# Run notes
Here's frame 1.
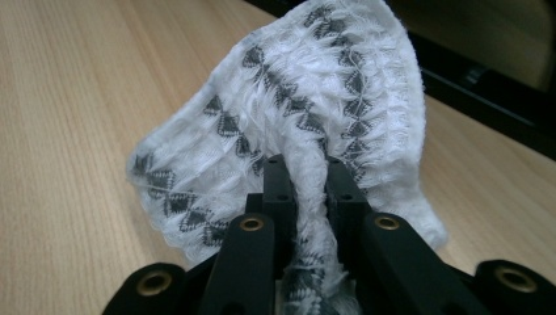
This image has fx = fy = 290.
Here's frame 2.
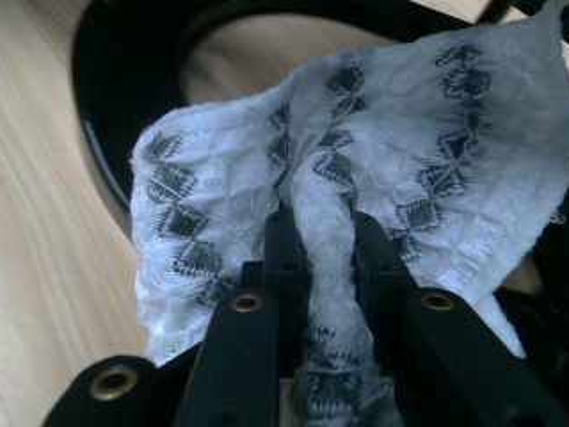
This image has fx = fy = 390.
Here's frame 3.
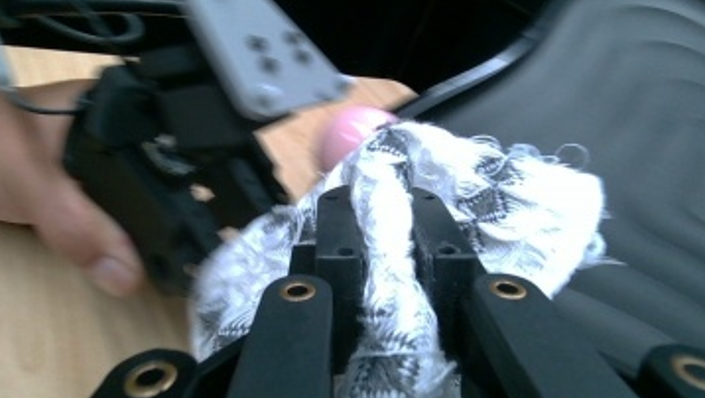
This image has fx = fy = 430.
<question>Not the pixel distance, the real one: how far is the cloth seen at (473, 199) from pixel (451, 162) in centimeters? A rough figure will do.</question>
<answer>1 cm.</answer>
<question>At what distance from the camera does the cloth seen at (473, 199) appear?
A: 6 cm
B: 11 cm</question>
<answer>B: 11 cm</answer>
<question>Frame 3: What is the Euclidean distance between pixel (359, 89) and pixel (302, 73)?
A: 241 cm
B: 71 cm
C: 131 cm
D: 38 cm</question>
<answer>D: 38 cm</answer>
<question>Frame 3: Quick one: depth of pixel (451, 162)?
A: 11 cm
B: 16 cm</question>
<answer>A: 11 cm</answer>
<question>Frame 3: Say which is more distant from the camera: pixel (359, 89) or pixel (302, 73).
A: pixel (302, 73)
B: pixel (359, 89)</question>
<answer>B: pixel (359, 89)</answer>
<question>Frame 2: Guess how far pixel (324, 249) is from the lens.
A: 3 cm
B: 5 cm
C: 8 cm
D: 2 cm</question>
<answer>C: 8 cm</answer>
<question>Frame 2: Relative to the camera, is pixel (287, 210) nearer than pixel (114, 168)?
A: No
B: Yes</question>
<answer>B: Yes</answer>
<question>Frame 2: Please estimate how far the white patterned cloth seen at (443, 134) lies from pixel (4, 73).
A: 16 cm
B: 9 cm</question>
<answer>A: 16 cm</answer>
